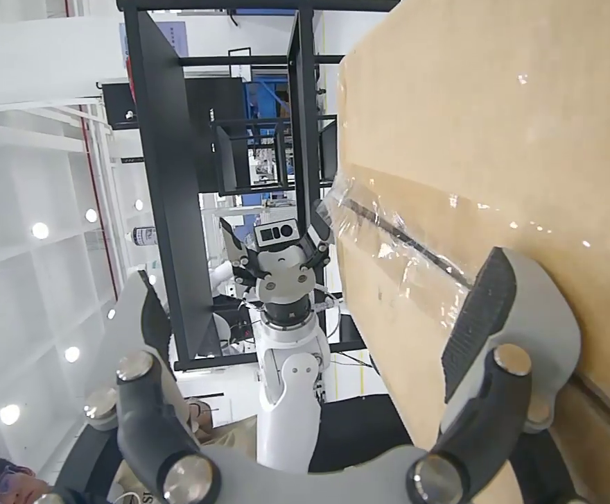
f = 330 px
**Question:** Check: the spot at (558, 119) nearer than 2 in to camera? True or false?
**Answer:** False

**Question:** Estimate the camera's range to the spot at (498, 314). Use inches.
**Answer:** ~3.0 in

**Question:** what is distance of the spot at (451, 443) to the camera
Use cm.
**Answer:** ~6.2 cm

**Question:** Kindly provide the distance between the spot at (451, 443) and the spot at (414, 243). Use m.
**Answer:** ~0.113 m

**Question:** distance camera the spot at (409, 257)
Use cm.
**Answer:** ~17.3 cm

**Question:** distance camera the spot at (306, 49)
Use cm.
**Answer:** ~63.3 cm

